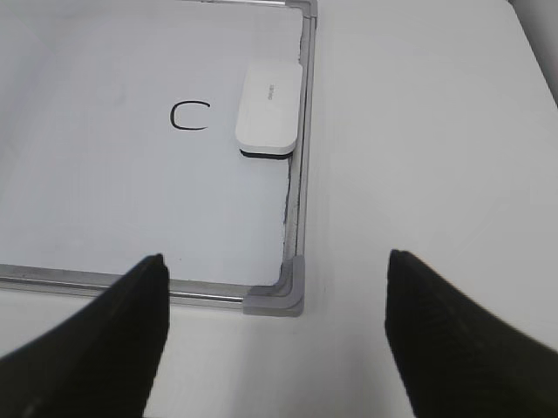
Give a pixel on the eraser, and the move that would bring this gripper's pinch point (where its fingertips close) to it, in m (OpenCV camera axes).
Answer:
(271, 106), offset (-0.008, -0.114, 0.314)

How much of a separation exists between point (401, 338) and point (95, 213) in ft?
1.10

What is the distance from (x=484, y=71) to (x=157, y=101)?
38.9 cm

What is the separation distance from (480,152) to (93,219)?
0.38 meters

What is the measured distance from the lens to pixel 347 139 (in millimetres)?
451

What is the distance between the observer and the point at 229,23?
1.853ft

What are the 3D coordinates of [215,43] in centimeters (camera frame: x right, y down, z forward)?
(-8.2, -18.7, 53.8)

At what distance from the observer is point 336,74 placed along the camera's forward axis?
516mm

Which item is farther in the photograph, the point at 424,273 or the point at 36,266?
the point at 36,266

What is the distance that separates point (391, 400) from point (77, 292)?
0.817ft

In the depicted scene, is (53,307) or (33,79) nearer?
(53,307)

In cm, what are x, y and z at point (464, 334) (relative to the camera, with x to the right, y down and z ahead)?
(3.4, 2.6, 8.0)

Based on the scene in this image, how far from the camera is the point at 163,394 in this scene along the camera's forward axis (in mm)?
300

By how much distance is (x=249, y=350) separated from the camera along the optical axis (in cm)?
31.9

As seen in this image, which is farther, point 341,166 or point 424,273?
point 341,166

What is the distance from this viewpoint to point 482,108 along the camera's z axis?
0.48 m

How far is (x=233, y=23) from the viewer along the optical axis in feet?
1.85

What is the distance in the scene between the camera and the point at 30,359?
0.07m
